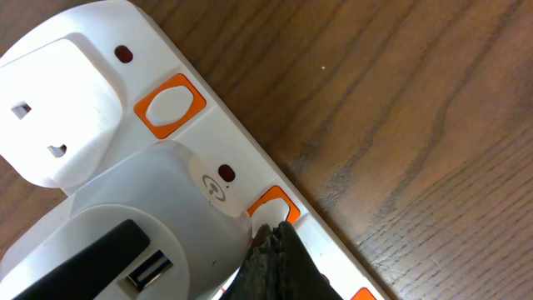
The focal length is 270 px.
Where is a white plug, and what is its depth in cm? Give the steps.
Location: (60, 100)
Endpoints: (61, 39), (61, 187)
Apparent span = 187 - 39 = 148 px
Physical span: about 5.1 cm
Distance = focal length * physical span / apparent span = 270 * 5.1 / 148 = 9.3 cm
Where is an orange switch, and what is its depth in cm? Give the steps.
Location: (175, 101)
Endpoints: (145, 124), (193, 87)
Apparent span = sqrt((193 - 145)^2 + (124 - 87)^2) = 61 px
Physical span: about 2.2 cm
Distance = focal length * physical span / apparent span = 270 * 2.2 / 61 = 9.7 cm
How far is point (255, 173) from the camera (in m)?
0.10
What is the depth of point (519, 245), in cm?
12.1
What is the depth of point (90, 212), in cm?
6.5
